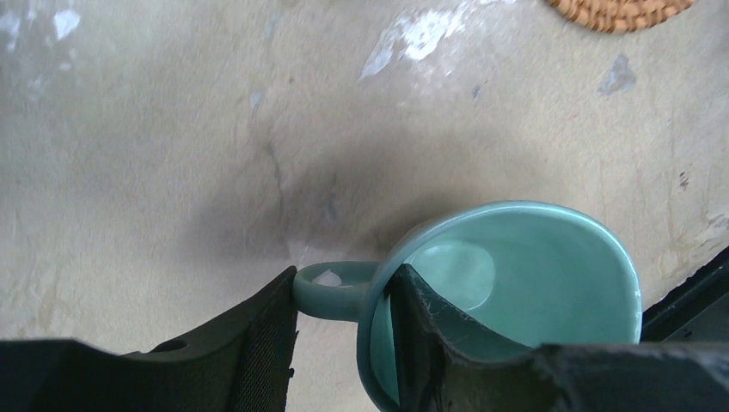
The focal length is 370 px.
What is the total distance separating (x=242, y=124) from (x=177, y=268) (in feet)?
0.215

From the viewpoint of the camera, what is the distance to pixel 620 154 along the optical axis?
0.176 m

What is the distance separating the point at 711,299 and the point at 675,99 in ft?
0.579

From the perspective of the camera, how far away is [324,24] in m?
0.116

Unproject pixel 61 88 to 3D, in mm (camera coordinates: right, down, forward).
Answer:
(-91, -35, 107)

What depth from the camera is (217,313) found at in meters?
0.163

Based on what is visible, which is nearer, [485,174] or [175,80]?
[175,80]

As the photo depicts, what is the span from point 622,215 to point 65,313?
0.875 feet

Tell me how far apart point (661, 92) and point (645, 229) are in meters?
0.085

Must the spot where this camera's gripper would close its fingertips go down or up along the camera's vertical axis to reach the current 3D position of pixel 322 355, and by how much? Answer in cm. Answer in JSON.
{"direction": "down", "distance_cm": 5.2}

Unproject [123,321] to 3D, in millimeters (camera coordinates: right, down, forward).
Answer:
(-103, 47, 152)

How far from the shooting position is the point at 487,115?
0.485ft

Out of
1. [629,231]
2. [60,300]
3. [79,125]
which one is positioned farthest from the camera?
[629,231]

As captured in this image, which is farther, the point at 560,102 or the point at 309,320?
the point at 309,320

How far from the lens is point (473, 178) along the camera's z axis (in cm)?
16.2

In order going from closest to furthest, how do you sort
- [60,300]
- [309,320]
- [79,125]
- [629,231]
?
[79,125], [60,300], [309,320], [629,231]

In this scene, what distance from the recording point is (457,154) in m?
0.153

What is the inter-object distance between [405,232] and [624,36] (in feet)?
0.389

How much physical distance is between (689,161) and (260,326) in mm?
227

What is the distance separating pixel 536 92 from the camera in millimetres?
148

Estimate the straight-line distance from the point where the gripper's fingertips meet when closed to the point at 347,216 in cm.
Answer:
2.3

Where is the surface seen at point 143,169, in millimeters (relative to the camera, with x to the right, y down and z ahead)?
(-77, -14, 124)

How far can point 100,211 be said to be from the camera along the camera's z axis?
12.8 cm

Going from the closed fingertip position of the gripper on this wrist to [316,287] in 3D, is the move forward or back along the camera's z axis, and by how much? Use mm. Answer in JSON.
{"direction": "back", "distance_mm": 18}

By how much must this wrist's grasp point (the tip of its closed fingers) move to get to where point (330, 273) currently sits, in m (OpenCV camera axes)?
(-0.007, 0.000, -0.005)

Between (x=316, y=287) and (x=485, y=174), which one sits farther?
(x=485, y=174)

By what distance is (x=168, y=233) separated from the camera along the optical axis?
0.138m
